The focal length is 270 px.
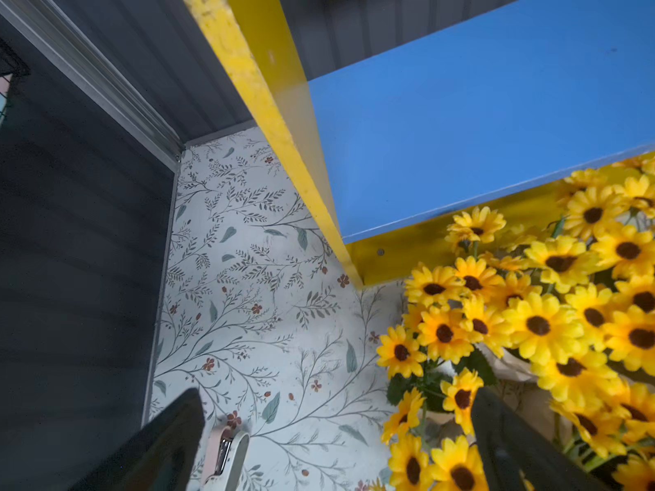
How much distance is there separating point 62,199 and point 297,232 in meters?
0.319

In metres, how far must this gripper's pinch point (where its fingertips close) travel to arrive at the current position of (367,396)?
0.243

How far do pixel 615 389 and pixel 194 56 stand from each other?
24.59 inches

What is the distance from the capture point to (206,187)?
1.667ft

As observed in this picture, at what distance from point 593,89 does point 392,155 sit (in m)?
0.174

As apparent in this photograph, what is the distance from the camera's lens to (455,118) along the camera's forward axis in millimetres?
251

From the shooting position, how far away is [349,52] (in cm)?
50.4

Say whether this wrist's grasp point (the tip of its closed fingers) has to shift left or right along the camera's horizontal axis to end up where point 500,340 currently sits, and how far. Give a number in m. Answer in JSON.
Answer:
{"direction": "right", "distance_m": 0.104}

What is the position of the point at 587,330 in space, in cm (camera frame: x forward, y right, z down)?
(17.2, 16.8, 5.1)

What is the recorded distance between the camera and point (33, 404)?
308 millimetres

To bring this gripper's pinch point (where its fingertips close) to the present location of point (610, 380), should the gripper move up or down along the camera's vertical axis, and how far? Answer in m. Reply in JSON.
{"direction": "down", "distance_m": 0.021}

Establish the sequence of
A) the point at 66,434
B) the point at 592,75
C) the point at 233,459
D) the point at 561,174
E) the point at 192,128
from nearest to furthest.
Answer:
the point at 561,174, the point at 592,75, the point at 233,459, the point at 66,434, the point at 192,128

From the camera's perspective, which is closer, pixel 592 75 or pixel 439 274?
pixel 439 274

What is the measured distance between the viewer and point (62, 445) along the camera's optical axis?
1.060 feet

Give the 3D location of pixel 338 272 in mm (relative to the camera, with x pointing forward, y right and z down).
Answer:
(376, 16, 34)

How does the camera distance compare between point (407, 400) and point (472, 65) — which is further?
point (472, 65)

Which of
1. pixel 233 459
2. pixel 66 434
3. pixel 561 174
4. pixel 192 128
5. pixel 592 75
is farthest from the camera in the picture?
pixel 192 128

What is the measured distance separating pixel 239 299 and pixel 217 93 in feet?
1.226

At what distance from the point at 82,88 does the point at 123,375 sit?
1.381 feet

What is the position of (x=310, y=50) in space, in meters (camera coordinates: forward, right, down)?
(0.491, -0.030, -0.326)

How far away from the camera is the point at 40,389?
31.7cm

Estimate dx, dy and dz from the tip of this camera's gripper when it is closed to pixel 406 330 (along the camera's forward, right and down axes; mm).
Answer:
(124, 61, 14)

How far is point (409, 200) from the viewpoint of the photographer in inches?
9.09

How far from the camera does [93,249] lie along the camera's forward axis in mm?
407

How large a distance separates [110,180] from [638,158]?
65.1cm

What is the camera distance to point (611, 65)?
0.231 meters

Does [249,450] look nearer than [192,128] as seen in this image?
Yes
